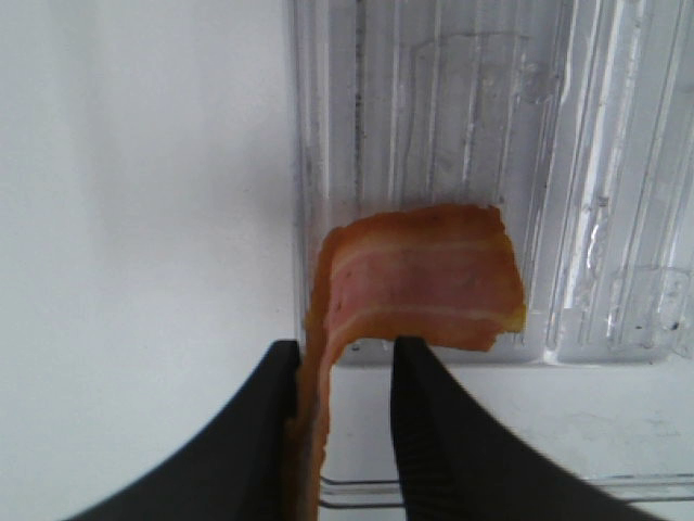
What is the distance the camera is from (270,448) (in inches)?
3.10

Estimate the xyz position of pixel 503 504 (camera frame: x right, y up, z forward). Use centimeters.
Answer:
(1.8, -3.0, 6.1)

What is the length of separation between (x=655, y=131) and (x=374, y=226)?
0.086 metres

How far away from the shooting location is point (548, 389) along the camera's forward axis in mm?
181

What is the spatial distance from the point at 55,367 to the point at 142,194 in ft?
0.221

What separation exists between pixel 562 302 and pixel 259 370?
4.53 inches

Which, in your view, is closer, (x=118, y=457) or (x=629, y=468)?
(x=629, y=468)

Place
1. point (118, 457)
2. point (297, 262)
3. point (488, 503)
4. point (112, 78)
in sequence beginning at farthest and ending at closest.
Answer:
point (118, 457), point (297, 262), point (112, 78), point (488, 503)

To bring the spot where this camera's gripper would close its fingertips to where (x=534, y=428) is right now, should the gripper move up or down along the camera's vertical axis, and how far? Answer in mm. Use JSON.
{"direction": "down", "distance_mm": 25}

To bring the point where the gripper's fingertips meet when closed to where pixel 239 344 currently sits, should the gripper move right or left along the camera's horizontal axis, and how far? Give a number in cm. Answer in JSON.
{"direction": "left", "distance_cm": 3.5}

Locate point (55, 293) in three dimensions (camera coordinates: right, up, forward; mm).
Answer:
(-89, -18, 166)

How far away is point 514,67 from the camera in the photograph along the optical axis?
0.490ft

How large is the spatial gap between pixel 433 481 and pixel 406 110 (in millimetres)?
102

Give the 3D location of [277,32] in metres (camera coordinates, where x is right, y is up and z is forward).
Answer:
(-0.018, 0.054, 0.143)

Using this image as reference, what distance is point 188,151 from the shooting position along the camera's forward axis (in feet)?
0.503

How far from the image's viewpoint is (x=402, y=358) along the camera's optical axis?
0.105 meters

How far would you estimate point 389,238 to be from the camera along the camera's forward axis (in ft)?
0.524

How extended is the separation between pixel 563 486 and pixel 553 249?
11.4 cm

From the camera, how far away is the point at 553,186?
0.162 metres

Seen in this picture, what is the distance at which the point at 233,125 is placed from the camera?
5.95 inches

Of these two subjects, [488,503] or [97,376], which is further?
[97,376]

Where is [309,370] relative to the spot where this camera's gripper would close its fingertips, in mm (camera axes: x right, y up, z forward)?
(-7, 6, -18)

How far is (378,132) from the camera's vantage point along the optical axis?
15.4 centimetres

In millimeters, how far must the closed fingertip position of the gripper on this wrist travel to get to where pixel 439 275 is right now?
57

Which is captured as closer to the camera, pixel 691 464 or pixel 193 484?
pixel 193 484

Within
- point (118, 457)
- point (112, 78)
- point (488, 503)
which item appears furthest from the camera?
point (118, 457)

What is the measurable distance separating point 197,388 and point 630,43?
0.168 m
